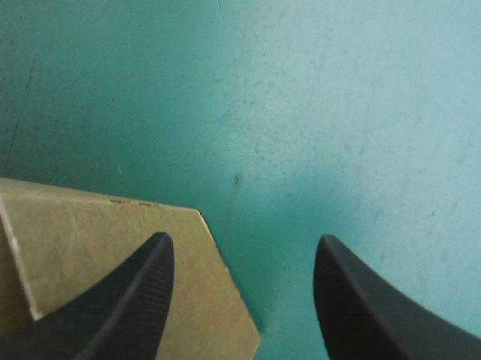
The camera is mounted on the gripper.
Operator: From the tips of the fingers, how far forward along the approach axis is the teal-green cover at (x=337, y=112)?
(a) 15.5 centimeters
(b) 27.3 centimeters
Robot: (a) 15.5 centimeters
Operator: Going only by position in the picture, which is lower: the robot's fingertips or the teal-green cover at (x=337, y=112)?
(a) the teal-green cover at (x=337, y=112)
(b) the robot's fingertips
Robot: (b) the robot's fingertips
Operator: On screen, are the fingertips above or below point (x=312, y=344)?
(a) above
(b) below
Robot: (a) above
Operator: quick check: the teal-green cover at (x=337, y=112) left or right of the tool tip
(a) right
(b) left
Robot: (a) right
